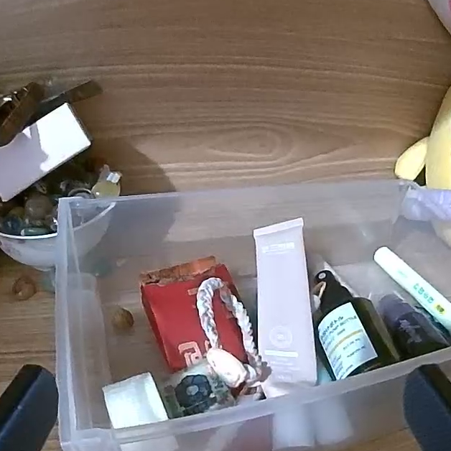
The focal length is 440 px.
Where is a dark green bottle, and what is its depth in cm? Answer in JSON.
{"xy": [352, 341], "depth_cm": 22.7}
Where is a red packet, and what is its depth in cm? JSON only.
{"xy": [169, 289], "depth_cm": 26.1}
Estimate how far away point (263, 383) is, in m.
0.217
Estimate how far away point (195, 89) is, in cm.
34.3
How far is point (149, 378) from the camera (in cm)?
19.4
